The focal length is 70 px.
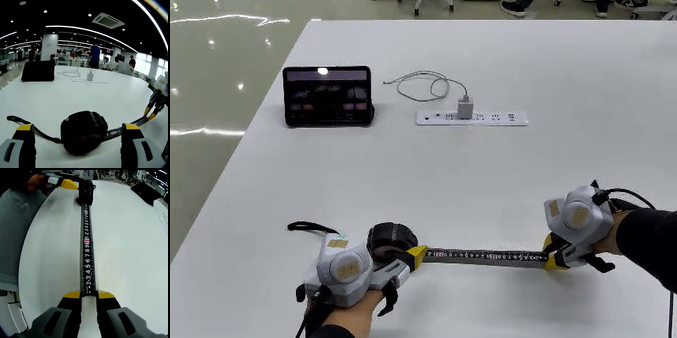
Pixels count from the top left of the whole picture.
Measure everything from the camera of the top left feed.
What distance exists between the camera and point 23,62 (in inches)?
162.04

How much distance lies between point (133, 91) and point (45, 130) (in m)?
0.61

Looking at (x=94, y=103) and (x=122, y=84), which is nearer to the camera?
(x=94, y=103)

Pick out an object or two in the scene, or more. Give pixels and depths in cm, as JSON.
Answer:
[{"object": "tablet", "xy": [38, 71], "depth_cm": 40.8}, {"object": "black tape measure", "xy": [84, 131], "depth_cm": 8.6}]

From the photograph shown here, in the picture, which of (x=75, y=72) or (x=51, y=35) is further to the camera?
(x=51, y=35)

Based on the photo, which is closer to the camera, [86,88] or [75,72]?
[86,88]

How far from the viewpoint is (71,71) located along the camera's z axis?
0.74 m

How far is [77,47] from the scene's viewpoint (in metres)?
5.53

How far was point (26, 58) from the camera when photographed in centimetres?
442.8

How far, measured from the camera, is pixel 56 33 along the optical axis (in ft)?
13.95

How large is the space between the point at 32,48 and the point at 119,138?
640.5cm

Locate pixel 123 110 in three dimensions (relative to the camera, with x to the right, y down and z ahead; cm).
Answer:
(16.2, 10.5, 25.6)

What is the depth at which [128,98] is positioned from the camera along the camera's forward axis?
14.10 inches

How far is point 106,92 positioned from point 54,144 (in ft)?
1.16

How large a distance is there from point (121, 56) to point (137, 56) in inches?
102.54

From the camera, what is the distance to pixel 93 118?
0.10 metres

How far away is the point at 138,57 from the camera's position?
4.73 m

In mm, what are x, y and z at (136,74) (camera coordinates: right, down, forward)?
(3778, -752, 4326)
